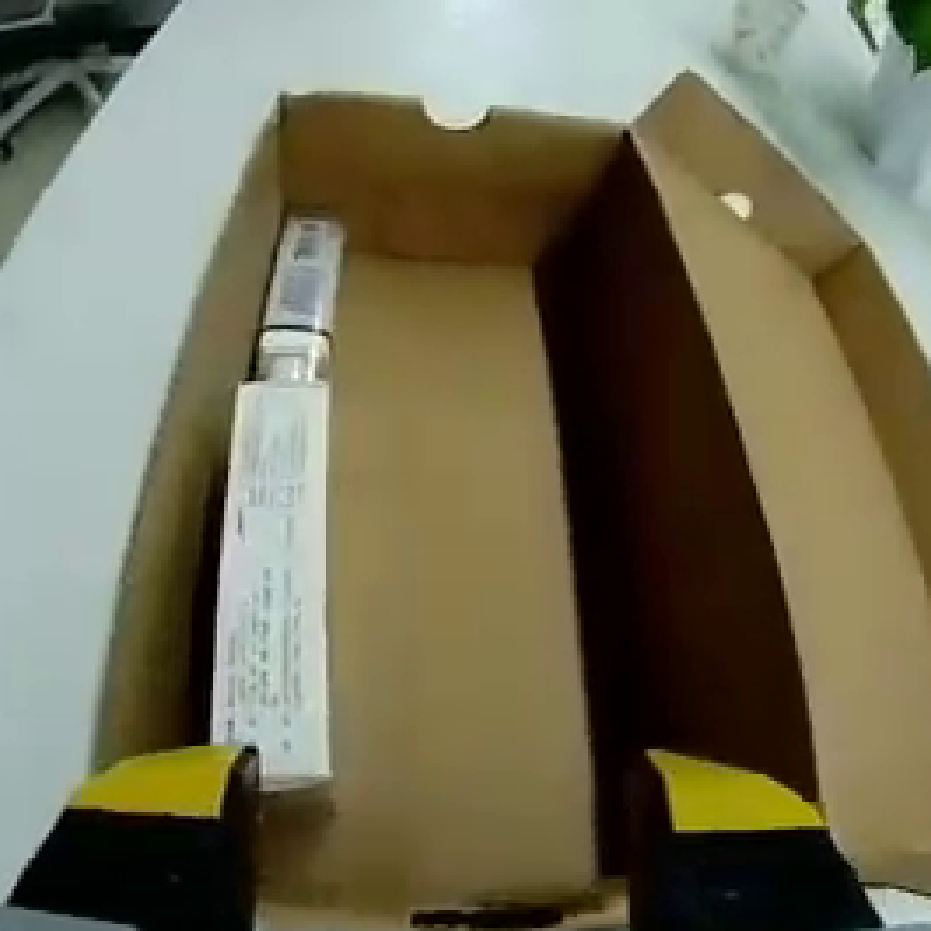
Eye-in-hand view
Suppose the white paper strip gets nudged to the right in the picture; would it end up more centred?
yes
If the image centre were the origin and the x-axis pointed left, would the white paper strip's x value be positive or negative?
positive
